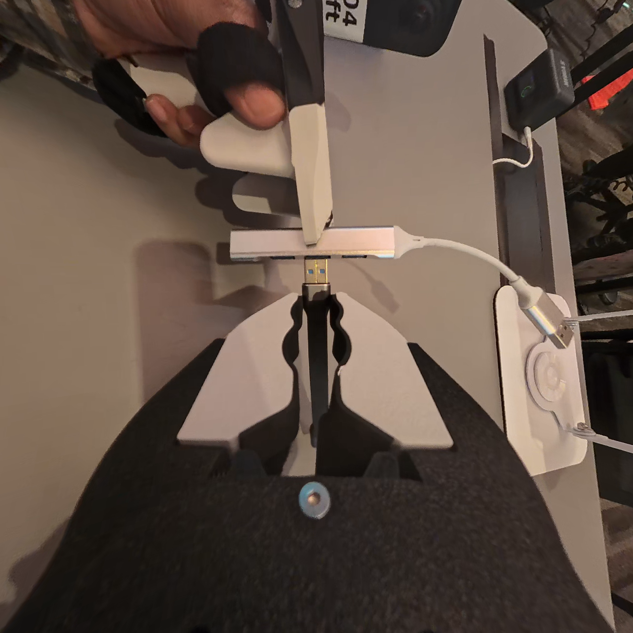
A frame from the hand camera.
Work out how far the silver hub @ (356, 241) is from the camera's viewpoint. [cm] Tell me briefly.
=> Roughly 13.3 cm.
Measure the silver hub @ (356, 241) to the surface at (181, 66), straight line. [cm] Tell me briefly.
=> 13.4 cm or so.
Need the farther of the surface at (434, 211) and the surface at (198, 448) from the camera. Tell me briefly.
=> Farther: the surface at (434, 211)
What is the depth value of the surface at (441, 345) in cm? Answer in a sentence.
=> It's about 28.6 cm away.
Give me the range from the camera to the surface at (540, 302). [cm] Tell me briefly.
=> Estimated at 13.6 cm.
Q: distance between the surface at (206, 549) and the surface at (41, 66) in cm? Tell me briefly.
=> Around 29.1 cm.
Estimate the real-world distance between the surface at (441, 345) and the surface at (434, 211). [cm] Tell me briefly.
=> Approximately 15.5 cm.
